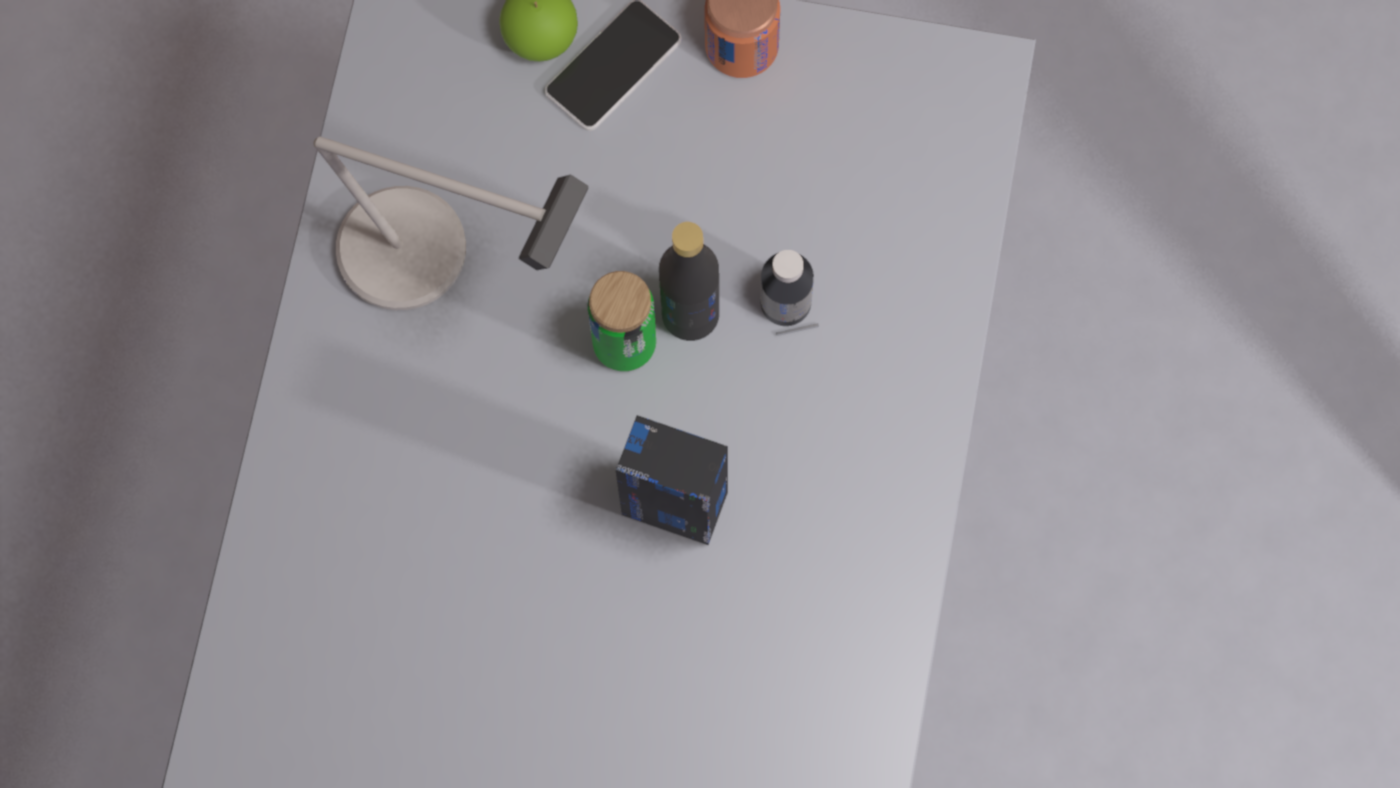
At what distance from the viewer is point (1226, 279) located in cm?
381.9

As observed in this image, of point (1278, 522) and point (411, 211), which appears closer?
point (411, 211)

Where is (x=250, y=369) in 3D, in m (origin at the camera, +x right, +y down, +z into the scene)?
(-0.596, -0.032, 3.795)

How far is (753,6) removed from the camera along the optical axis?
9.633 feet

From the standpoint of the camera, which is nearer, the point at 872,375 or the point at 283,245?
the point at 872,375

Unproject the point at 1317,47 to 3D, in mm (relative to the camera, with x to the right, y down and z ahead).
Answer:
(845, -474, 3916)

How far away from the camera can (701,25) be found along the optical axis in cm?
305.5

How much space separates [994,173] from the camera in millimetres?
3002

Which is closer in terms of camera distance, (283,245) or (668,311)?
(668,311)

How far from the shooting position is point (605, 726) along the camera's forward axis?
283.4 centimetres

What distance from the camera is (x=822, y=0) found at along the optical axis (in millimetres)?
3943

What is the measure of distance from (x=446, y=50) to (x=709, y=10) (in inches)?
11.92

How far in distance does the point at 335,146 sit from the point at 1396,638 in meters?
1.645

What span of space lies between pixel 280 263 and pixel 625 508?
112.8 centimetres

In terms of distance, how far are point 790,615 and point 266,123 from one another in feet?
4.495

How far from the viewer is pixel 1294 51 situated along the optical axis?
12.842 feet

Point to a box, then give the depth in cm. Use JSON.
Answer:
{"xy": [672, 479], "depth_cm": 273.0}

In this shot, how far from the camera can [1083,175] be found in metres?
3.864
